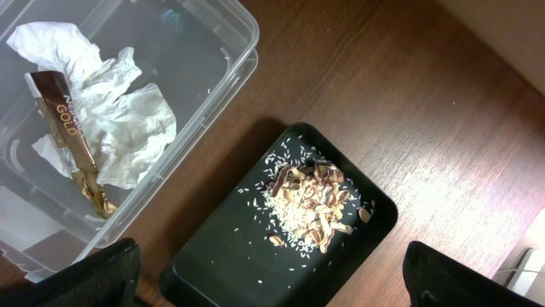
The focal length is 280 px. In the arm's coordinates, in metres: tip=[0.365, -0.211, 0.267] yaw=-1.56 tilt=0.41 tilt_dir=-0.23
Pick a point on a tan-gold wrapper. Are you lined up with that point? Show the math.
Tan-gold wrapper: at (48, 85)
Where the gripper would land: (250, 173)
Error right in the picture: about -0.207 m
Error up in the picture: about 0.096 m
Picture right, in the arm's axes = (cos(yaw), sin(yaw)) = (cos(-1.56), sin(-1.56)) = (0.011, -1.000)
Picture up, in the arm's axes = (-sin(yaw), cos(yaw)) = (1.000, 0.011)
Move = error right * picture right + error up * picture up = -0.207 * (0.011, -1.000) + 0.096 * (1.000, 0.011) = (0.094, 0.208) m
Target = tip + move = (0.365, -0.211) + (0.094, 0.208) = (0.459, -0.003) m
Length of the move = sqrt(0.094^2 + 0.208^2) = 0.228 m
Lined up (within 0.02 m)? 0.228 >= 0.02, so no
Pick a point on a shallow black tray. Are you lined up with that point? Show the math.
Shallow black tray: at (218, 267)
Where the gripper would land: (250, 173)
Error right in the picture: about -0.041 m
Error up in the picture: about -0.127 m
Picture right, in the arm's axes = (cos(yaw), sin(yaw)) = (cos(-1.56), sin(-1.56)) = (0.011, -1.000)
Picture up, in the arm's axes = (-sin(yaw), cos(yaw)) = (1.000, 0.011)
Move = error right * picture right + error up * picture up = -0.041 * (0.011, -1.000) + (-0.127) * (1.000, 0.011) = (-0.127, 0.040) m
Target = tip + move = (0.365, -0.211) + (-0.127, 0.040) = (0.238, -0.171) m
Length of the move = sqrt((-0.127)^2 + 0.040^2) = 0.133 m
Lined up (within 0.02 m)? 0.133 >= 0.02, so no
